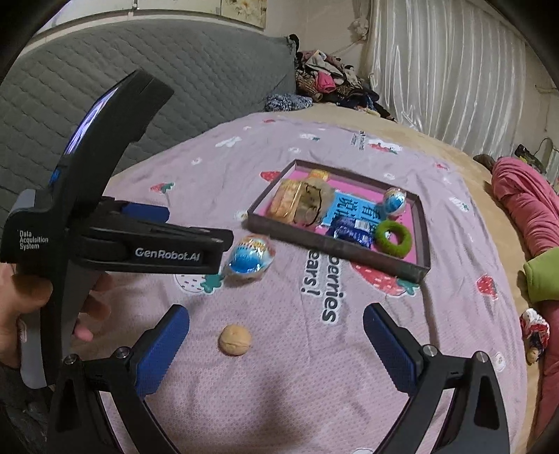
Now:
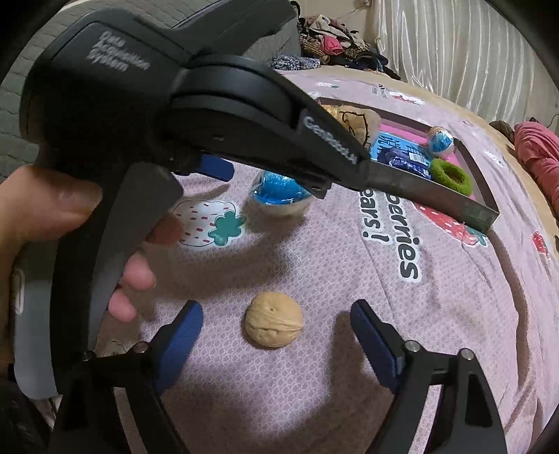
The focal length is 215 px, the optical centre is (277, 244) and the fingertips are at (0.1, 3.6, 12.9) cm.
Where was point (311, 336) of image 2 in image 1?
[256, 351]
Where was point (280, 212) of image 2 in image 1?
[245, 276]
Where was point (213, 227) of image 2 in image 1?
[204, 280]
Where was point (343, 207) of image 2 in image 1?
[292, 268]
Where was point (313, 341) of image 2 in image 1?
[257, 353]
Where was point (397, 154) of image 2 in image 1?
[344, 223]
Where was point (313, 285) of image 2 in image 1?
[261, 321]
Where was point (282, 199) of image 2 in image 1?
[246, 269]
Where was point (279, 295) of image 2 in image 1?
[240, 326]
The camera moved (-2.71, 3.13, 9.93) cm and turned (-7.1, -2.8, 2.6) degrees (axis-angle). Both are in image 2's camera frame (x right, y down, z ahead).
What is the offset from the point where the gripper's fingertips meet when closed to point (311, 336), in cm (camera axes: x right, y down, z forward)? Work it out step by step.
In image 1: (256, 351)
Lens distortion: too large to triangulate
Depth ~ 11.7 cm
Right of the camera ~ 2.0 cm
Down from the camera ~ 5.4 cm
From the fingertips = (right, down, depth) - fingertips = (2.0, 5.4, 11.7) - (0.1, 3.6, 12.9) = (1.9, 1.8, -1.2) cm
Between the fingers? maybe
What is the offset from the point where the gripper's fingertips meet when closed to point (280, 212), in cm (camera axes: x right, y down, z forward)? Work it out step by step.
In image 1: (245, 276)
Lens distortion: small
Without the rotation = (245, 276) rotated by (7.1, 2.8, -2.6) degrees = (257, 250)
Parallax in y = 250 - 212 = 38 px
Pixels from centre = 250 - 244 = 6 px
Depth = (focal length * move down - pixels from centre * move ahead) / parallax = (215 * 3.13 - 6 * 9.93) / 38 = (672.95 - 59.58) / 38 = 613.37 / 38 = 16.1 cm
Right of the camera = (x - centre x) * depth / focal length = (280 - 277) * 16.1 / 215 = 0.2 cm
Down from the camera = (y - centre y) * depth / focal length = (212 - 244) * 16.1 / 215 = -2.4 cm
From the fingertips = (right, down, depth) - fingertips = (0.2, -2.4, 16.1) - (0.1, 3.6, 12.9) = (0.1, -6.0, 3.2) cm
Between the fingers? no
